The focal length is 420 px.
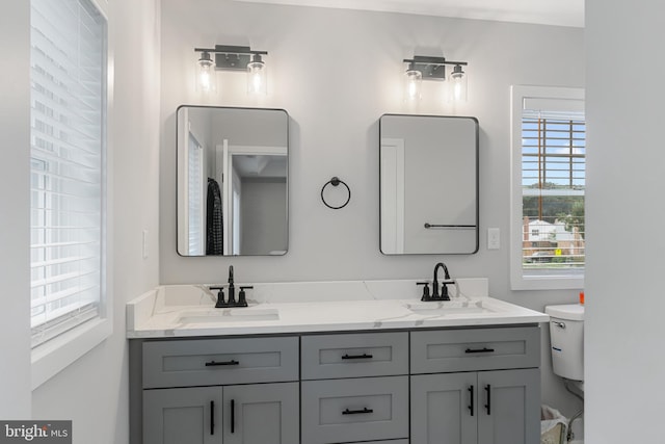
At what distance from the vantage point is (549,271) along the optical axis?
8.63ft

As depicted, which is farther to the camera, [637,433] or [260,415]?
[260,415]

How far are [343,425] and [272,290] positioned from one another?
786 mm

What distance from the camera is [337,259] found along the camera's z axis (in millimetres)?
2393

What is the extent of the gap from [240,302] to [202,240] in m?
0.39

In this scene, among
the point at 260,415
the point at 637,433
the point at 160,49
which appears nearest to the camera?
the point at 637,433

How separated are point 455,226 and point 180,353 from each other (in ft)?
5.31

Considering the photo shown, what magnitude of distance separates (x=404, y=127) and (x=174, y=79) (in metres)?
1.29

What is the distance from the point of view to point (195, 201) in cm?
224

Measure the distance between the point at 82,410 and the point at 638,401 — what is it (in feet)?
4.52

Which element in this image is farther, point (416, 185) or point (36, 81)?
point (416, 185)

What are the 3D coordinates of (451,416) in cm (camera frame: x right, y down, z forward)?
(54, 89, 193)

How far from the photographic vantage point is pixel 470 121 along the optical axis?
8.19 feet

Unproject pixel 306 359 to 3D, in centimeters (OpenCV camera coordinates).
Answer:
(-11, 59, 182)

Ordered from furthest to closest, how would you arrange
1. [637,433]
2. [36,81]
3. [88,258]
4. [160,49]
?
[160,49] → [88,258] → [36,81] → [637,433]

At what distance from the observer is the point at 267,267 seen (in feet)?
7.66

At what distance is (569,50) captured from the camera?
2.63 metres

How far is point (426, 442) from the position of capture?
74.9 inches

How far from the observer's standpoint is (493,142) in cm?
255

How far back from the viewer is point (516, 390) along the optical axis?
6.52 ft

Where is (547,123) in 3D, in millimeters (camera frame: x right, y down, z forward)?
(1334, -614, 2629)

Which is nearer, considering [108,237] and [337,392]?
[108,237]

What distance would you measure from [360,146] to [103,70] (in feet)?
4.49
